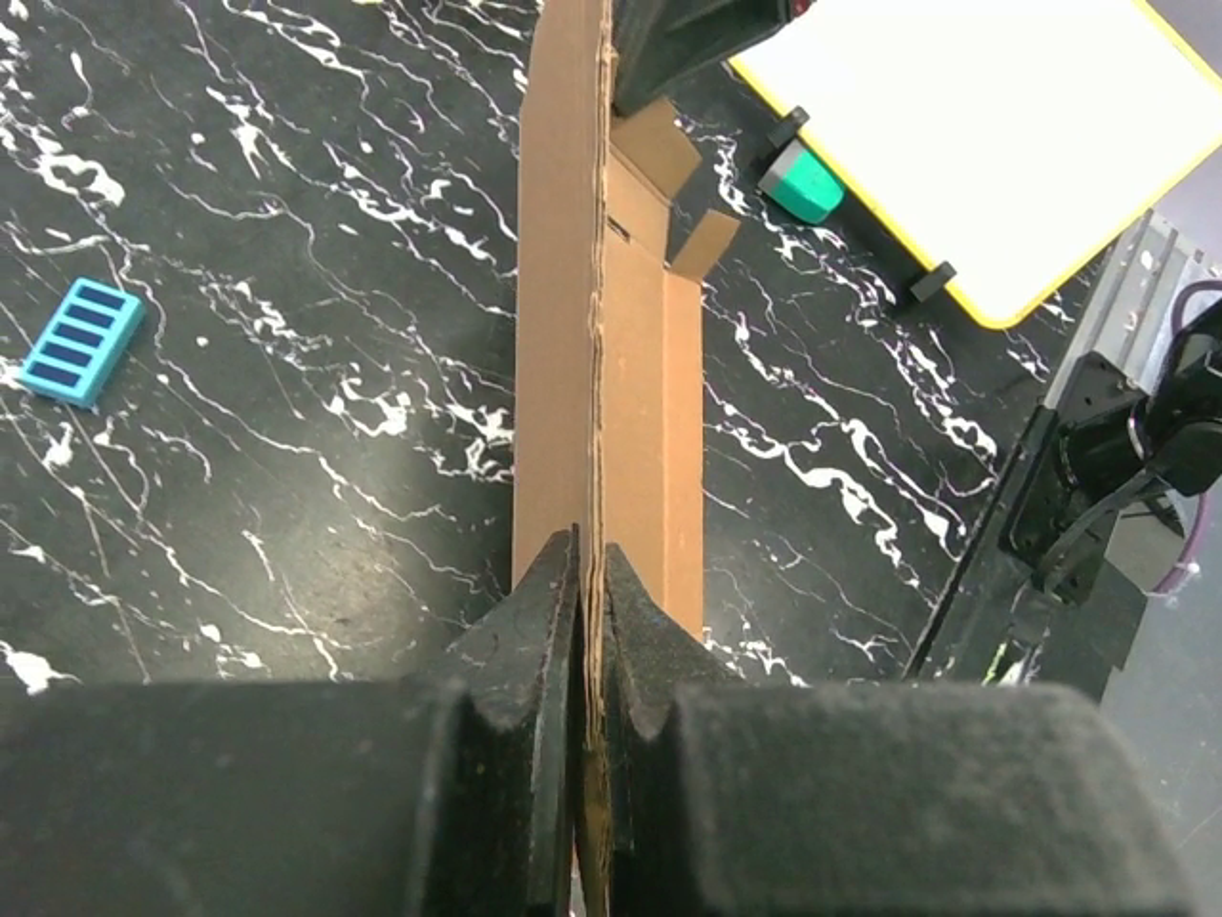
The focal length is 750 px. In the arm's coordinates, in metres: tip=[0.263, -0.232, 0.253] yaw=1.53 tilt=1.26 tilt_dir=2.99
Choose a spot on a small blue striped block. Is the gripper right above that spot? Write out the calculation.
Small blue striped block: at (83, 342)
Going straight down, the gripper lands at: (439, 673)
Gap right in the image ≈ -0.180 m
Gap up in the image ≈ 0.142 m
Image right, in the arm's axes = (cos(yaw), sin(yaw)) = (cos(1.53), sin(1.53)) = (0.041, 0.999)
Image up, in the arm's axes = (-sin(yaw), cos(yaw)) = (-0.999, 0.041)
Move = gap right * image right + gap up * image up = -0.180 * (0.041, 0.999) + 0.142 * (-0.999, 0.041) = (-0.149, -0.174) m
Goal = tip + move = (0.263, -0.232) + (-0.149, -0.174) = (0.114, -0.406) m
Distance to move = sqrt((-0.149)^2 + (-0.174)^2) = 0.229 m
Lined up (within 0.02 m)? 0.229 >= 0.02, so no
